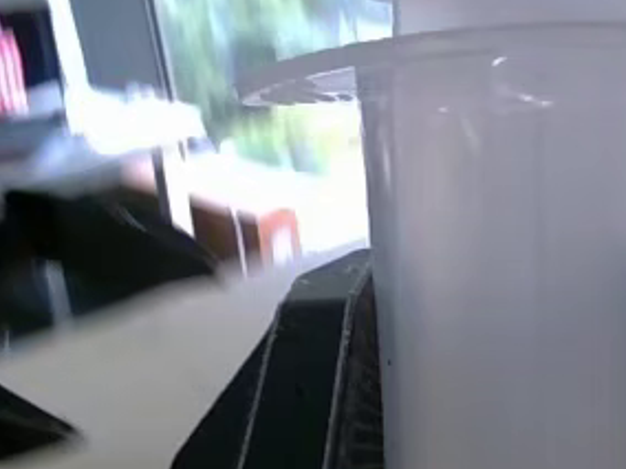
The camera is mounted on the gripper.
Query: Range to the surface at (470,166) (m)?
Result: Along the camera's viewing axis, the surface at (470,166) is 0.076m out.
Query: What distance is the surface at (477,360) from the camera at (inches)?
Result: Along the camera's viewing axis, the surface at (477,360) is 3.1in out.
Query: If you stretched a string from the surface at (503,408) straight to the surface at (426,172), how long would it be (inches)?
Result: The distance separating the surface at (503,408) and the surface at (426,172) is roughly 0.9in.
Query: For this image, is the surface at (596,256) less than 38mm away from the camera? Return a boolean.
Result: false
